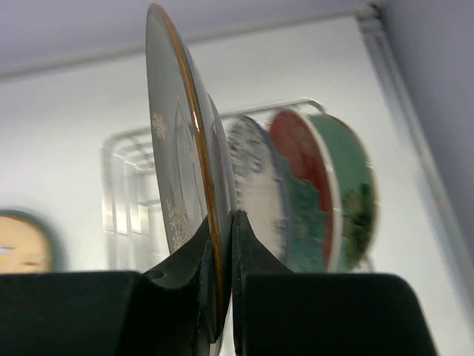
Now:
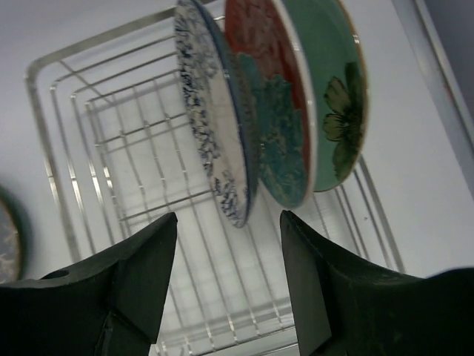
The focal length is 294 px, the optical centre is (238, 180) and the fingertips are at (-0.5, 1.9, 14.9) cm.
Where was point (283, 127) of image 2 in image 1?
[305, 219]
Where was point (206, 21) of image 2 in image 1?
[264, 138]
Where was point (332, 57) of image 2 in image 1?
[349, 174]
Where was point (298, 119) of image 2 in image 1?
[322, 218]
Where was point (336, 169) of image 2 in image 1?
[346, 260]
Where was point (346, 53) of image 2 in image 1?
[363, 176]
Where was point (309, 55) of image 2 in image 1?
[338, 176]
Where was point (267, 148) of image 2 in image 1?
[288, 231]
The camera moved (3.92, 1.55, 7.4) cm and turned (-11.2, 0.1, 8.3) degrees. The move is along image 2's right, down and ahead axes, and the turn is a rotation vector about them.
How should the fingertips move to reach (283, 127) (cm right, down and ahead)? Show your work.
Same point in image 1: (305, 219)
Lens distortion: small
Without the rotation = (305, 219) rotated by (11.2, -0.1, -8.3) degrees = (305, 151)
Shift in y = 151 − 127 = 24 px
Pixels from centre = 151 − 180 = -29 px
Depth = (focal length × move down − pixels from centre × move ahead) / shift = (294 × 1.55 − (-29) × 7.4) / 24 = (455.7 − (-214.6)) / 24 = 670.3 / 24 = 27.9 cm
Right of the camera = (x − centre x) × depth / focal length = (283 − 238) × 27.9 / 294 = 4.3 cm
Down from the camera = (y − centre y) × depth / focal length = (127 − 180) × 27.9 / 294 = -5.0 cm
From the fingertips = (right, down, depth) − fingertips = (4.3, -5.0, 27.9) − (-0.5, 1.9, 14.9) = (4.8, -6.9, 13.0) cm
Would the fingertips close on that exact spot? no
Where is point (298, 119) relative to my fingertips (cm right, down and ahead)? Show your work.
Same point in image 1: (322, 218)
Lens distortion: small
Without the rotation = (322, 218) rotated by (11.2, -0.1, -8.3) degrees = (322, 148)
Shift in y = 148 − 119 = 29 px
Pixels from centre = 148 − 180 = -32 px
Depth = (focal length × move down − pixels from centre × move ahead) / shift = (294 × 1.55 − (-32) × 7.4) / 29 = (455.7 − (-236.8)) / 29 = 692.5 / 29 = 23.9 cm
Right of the camera = (x − centre x) × depth / focal length = (298 − 238) × 23.9 / 294 = 4.9 cm
Down from the camera = (y − centre y) × depth / focal length = (119 − 180) × 23.9 / 294 = -5.0 cm
From the fingertips = (right, down, depth) − fingertips = (4.9, -5.0, 23.9) − (-0.5, 1.9, 14.9) = (5.4, -6.9, 9.0) cm
Would the fingertips close on that exact spot? no
